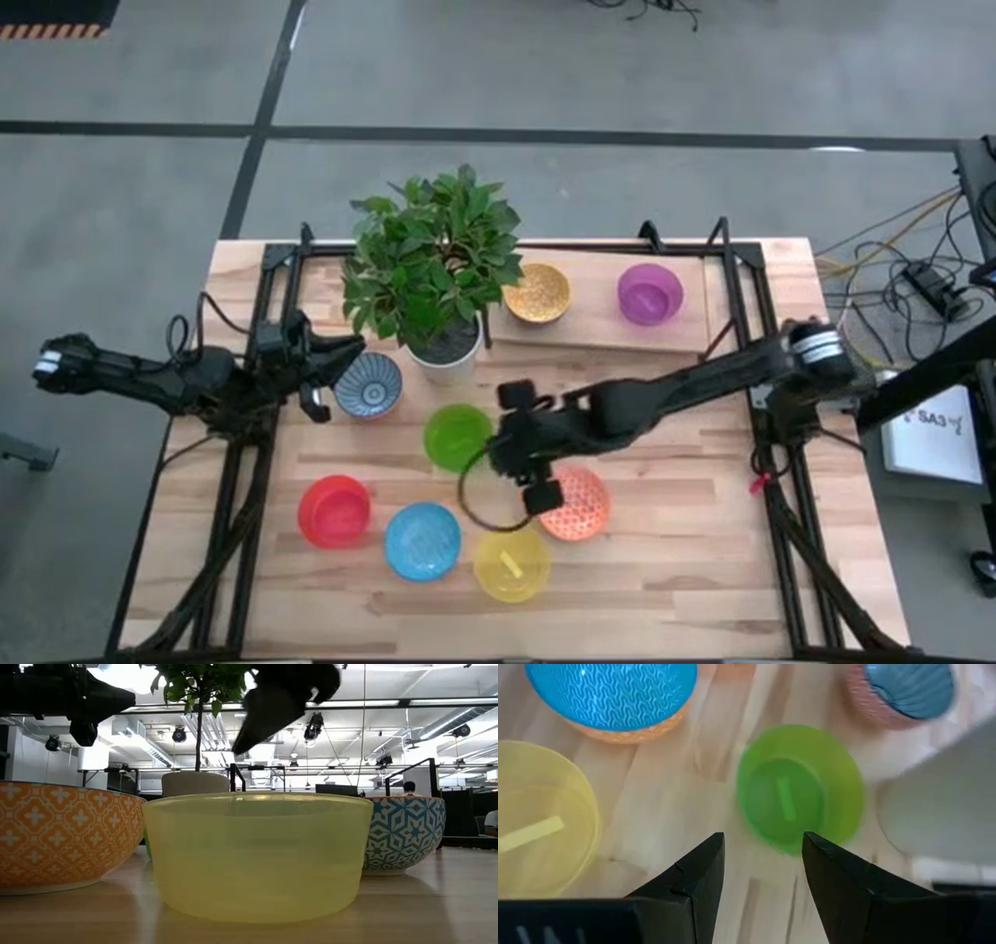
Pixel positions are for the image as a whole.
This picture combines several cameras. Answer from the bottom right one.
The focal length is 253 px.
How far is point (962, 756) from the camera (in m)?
0.19
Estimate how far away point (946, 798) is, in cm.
19.8
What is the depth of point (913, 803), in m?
0.23
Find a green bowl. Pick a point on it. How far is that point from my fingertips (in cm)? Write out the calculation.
Where the fingertips would meet: at (770, 848), depth ≈ 10.9 cm
Green bowl: at (800, 788), depth ≈ 26.4 cm
Forward = object depth - fingertip depth = 26.4 - 10.9 = 15.5 cm
Right of the fingertips ≈ 4.6 cm
Down from the fingertips ≈ -3.7 cm
Straight-line distance = √(forward² + right² + down²) = √(15.5² + 4.6² + (-3.7)²) = 16.6 cm
